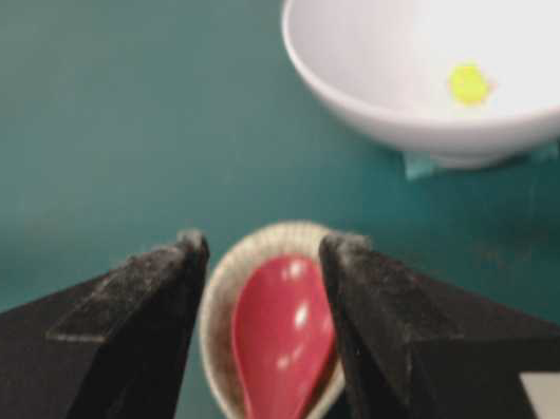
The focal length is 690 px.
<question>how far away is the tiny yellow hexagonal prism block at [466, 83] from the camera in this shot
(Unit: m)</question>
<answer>0.310 m</answer>
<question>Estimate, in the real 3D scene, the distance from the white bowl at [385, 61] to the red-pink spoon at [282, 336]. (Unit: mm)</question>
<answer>162 mm</answer>
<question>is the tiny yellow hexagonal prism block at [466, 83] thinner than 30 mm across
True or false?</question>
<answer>true</answer>
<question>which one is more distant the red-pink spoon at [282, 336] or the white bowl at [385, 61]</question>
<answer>the white bowl</answer>
